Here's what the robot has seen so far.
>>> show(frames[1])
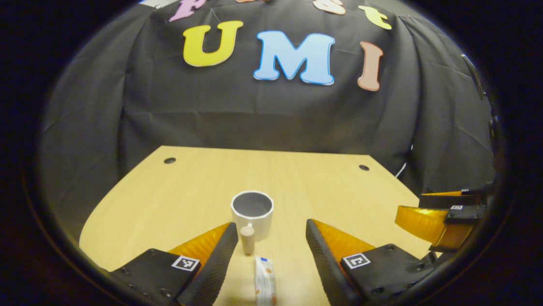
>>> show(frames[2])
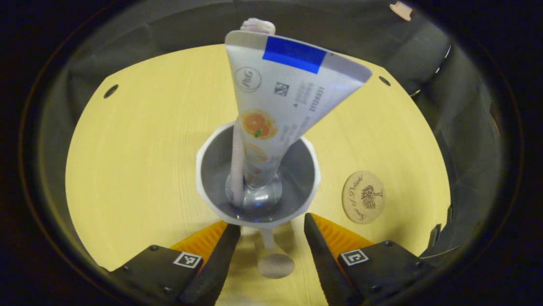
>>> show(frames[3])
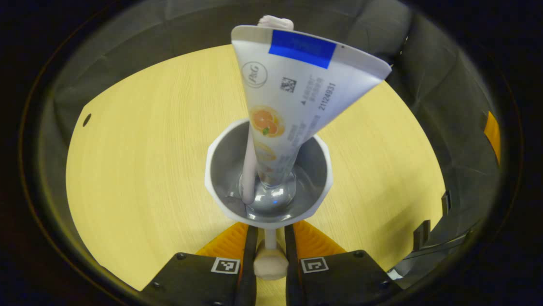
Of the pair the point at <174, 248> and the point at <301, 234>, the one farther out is the point at <174, 248>.
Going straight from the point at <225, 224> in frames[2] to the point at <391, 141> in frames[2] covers 35 cm.
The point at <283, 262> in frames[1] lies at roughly 22 cm from the camera.
